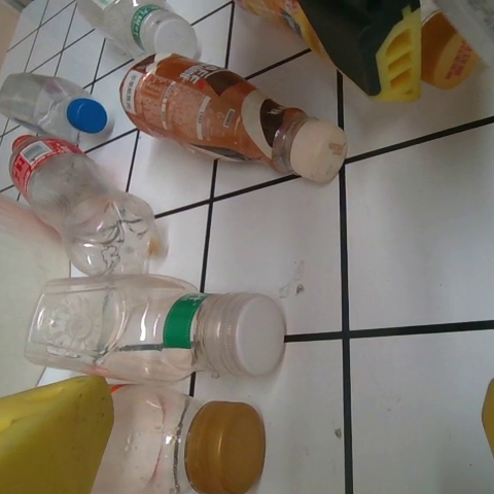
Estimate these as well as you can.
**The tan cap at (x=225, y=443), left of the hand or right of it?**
Left

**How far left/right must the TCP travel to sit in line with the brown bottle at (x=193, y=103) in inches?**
2.4 in to the left

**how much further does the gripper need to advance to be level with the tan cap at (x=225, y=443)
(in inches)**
2.0 in

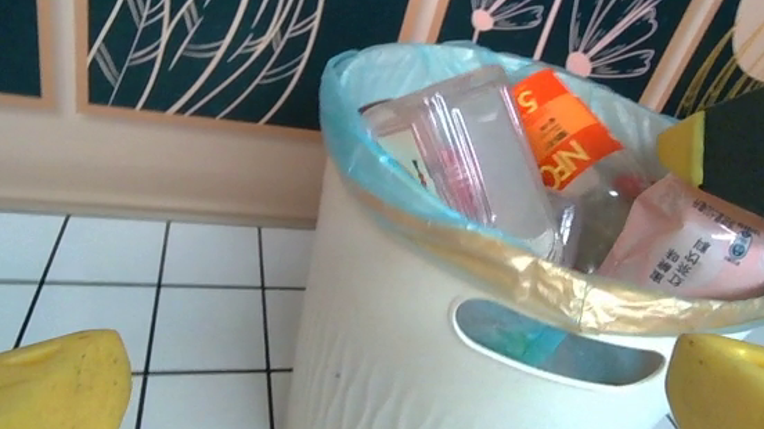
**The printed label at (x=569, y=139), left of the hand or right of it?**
Right

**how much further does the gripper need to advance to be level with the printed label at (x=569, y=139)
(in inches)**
9.9 in

